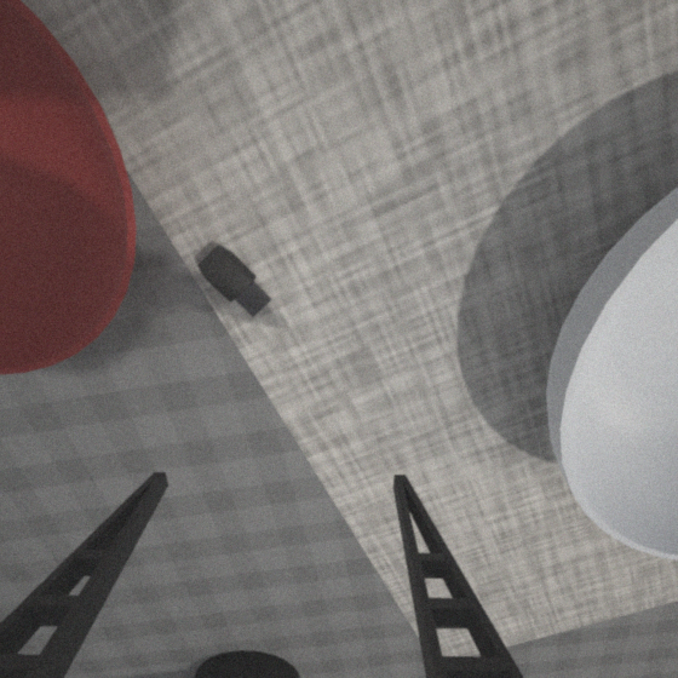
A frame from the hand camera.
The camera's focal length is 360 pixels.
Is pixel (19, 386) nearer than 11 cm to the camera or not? No.
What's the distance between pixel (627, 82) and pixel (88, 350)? 27.1 cm.
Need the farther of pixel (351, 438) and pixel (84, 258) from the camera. Pixel (351, 438).
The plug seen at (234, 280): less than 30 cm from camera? Yes.
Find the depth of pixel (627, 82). 14.3 cm.
